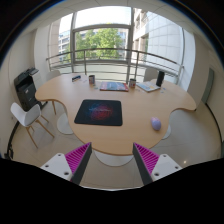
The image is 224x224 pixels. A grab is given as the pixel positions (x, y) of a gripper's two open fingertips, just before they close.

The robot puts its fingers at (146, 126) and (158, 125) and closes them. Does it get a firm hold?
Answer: No

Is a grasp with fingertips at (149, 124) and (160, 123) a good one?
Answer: Yes

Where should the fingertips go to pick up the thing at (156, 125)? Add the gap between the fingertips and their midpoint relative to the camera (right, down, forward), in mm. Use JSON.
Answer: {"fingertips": [[151, 128], [161, 126]], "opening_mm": 85, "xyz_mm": [278, 95, 487]}

